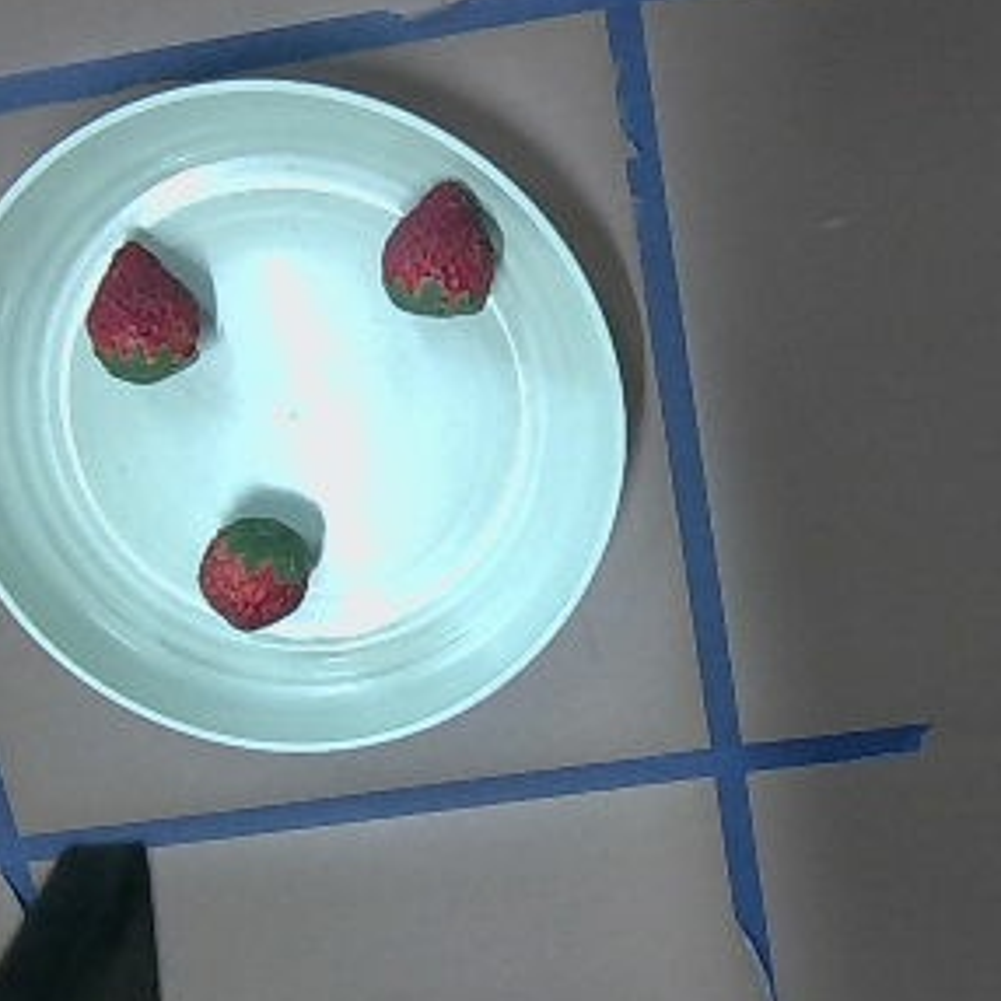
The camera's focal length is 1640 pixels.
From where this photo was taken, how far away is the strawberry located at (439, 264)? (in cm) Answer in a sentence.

The distance between the lens and the strawberry located at (439, 264) is 43.5 centimeters.

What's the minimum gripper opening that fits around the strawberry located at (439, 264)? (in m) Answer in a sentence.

The estimated width of the strawberry located at (439, 264) is 0.033 meters.

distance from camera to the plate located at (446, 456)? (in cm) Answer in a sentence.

From the viewpoint of this photo, the plate located at (446, 456) is 48.0 centimeters away.

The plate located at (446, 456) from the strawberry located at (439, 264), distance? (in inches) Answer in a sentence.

The plate located at (446, 456) and the strawberry located at (439, 264) sit about 2.7 inches from each other.

